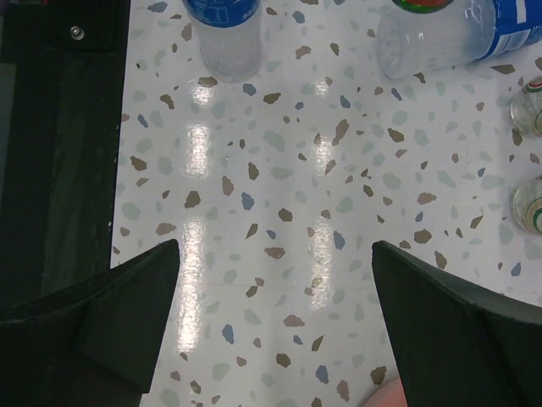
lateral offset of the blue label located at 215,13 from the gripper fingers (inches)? left: 1.8
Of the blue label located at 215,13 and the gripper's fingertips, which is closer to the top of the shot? the blue label located at 215,13
